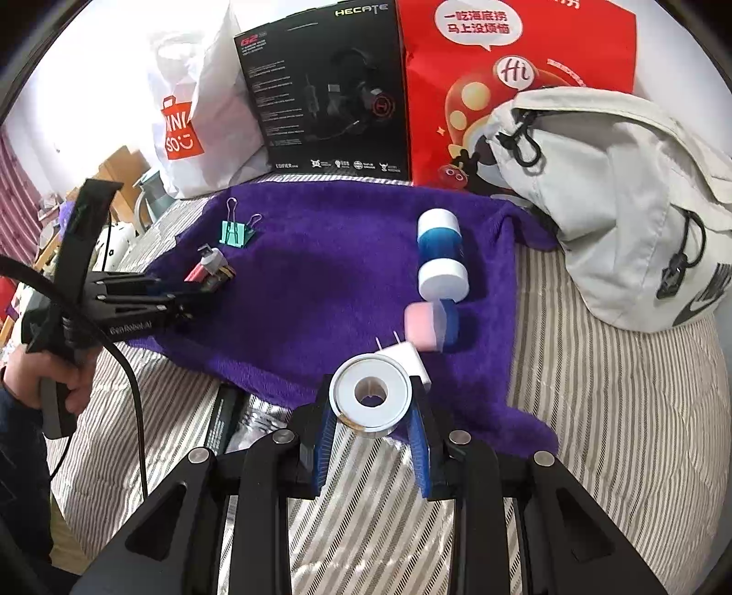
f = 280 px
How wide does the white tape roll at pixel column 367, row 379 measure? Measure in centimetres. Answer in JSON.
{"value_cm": 2.9}
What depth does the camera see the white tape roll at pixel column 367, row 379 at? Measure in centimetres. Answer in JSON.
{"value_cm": 10.0}
